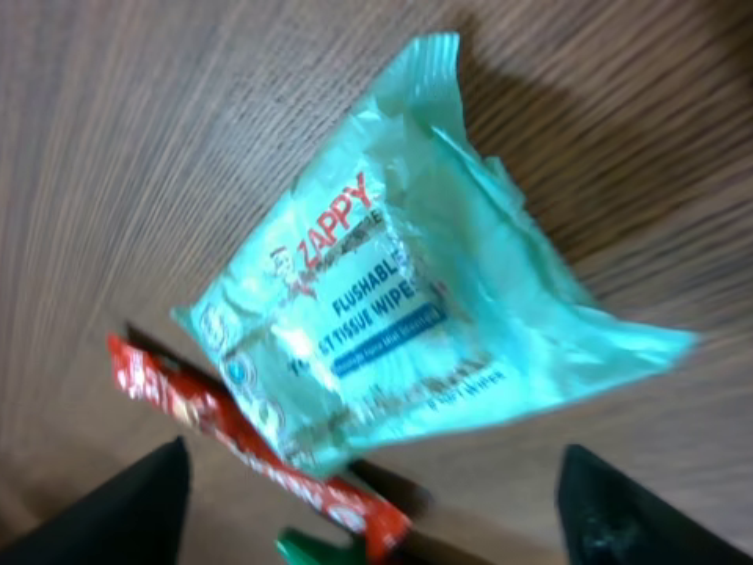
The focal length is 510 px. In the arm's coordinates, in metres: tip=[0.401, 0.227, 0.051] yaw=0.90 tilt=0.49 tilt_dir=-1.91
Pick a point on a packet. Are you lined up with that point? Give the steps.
Packet: pixel (397, 322)
Going straight down, the gripper lands at: (431, 369)
Gap right in the picture ≈ -0.009 m
Gap up in the picture ≈ 0.010 m
Picture right, in the arm's axes = (cos(yaw), sin(yaw)) = (cos(0.90), sin(0.90)) = (0.622, 0.783)
Picture up, in the arm's axes = (-sin(yaw), cos(yaw)) = (-0.783, 0.622)
Move = gap right × picture right + gap up × picture up = -0.009 × (0.622, 0.783) + 0.010 × (-0.783, 0.622) = (-0.013, -0.001) m
New position = tip + move = (0.401, 0.227) + (-0.013, -0.001) = (0.388, 0.226) m
Distance to move = √((-0.013)² + (-0.001)²) = 0.013 m
Lined up (within 0.02 m)? 0.013 < 0.02, so yes
